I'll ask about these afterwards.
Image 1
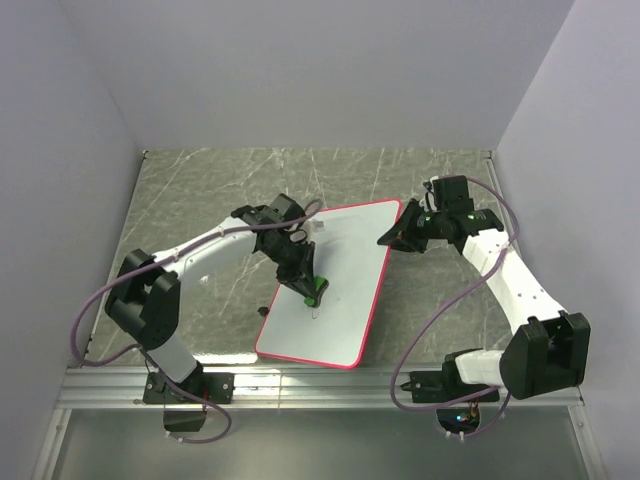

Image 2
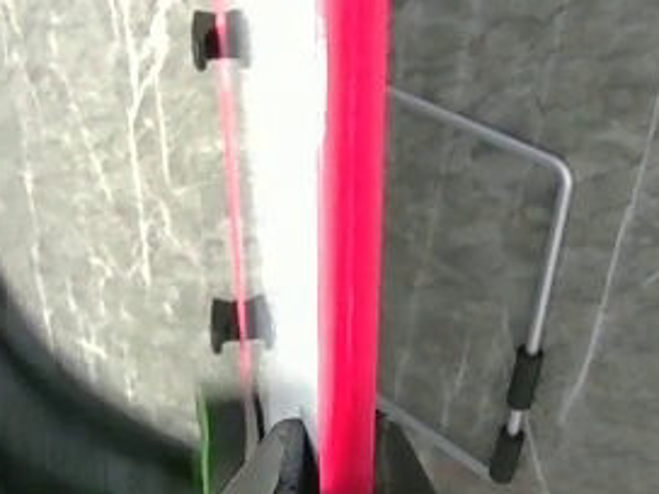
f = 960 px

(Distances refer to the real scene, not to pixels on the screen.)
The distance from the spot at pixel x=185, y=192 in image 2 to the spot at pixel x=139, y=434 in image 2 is 217 mm.
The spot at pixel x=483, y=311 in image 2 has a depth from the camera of 372 mm.
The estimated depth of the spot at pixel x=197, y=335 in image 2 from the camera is 553 mm.
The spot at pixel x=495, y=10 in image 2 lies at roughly 318 mm from the camera.
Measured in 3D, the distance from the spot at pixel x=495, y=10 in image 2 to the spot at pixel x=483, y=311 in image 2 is 117 mm.
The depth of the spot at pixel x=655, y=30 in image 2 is 277 mm.
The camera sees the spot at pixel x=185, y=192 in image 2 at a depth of 505 mm.
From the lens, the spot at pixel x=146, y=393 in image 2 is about 639 mm away.
